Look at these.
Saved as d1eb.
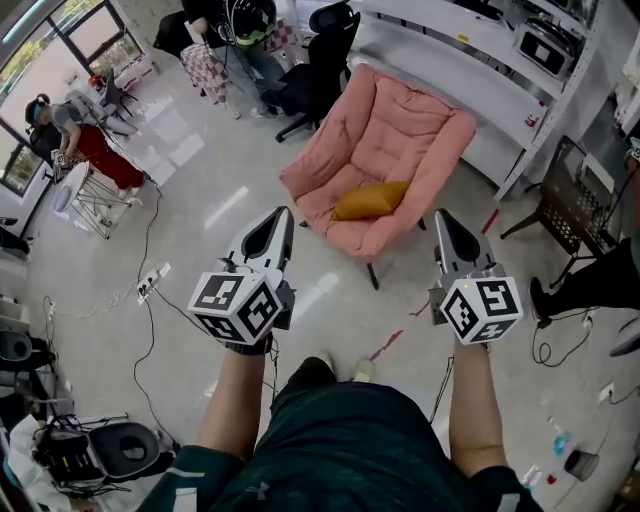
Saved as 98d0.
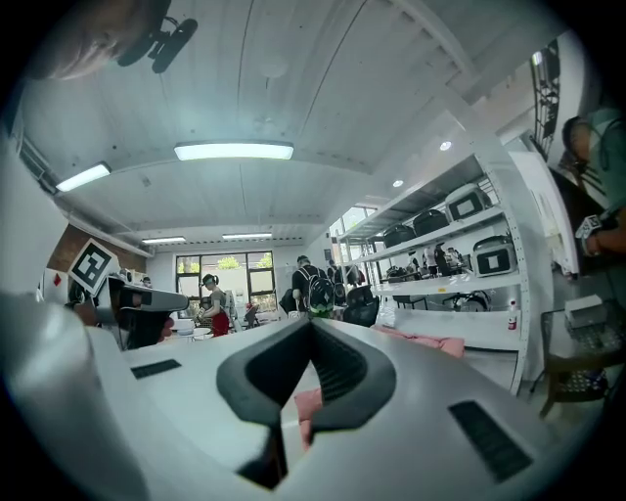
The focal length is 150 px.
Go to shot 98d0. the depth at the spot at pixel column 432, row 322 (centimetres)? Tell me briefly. Somewhere near 115 centimetres.
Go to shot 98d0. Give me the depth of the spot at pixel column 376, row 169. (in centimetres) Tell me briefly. Depth: 201 centimetres.
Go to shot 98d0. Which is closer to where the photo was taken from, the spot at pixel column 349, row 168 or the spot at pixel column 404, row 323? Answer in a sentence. That would be the spot at pixel column 404, row 323.
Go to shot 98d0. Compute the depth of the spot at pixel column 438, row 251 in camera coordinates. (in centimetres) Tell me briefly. 246 centimetres, roughly.
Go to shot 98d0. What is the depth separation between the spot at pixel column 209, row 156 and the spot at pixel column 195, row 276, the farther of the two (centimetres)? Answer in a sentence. The gap is 316 centimetres.
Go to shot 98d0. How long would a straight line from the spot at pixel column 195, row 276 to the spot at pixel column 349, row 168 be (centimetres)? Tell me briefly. Straight line: 564 centimetres.
